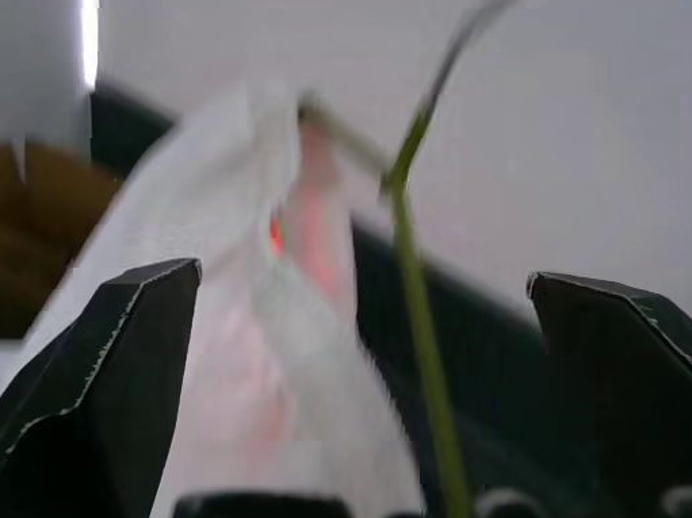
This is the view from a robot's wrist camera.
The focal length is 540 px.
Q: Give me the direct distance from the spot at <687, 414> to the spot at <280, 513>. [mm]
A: roughly 52 millimetres
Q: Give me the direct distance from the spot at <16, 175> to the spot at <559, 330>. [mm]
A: roughly 953 millimetres
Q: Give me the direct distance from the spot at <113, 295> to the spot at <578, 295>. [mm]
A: roughly 72 millimetres
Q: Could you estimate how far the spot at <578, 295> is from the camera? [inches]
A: roughly 3.5 inches
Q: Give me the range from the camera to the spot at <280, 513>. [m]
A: roughly 0.049 metres
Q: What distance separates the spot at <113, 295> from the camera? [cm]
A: roughly 7.4 centimetres
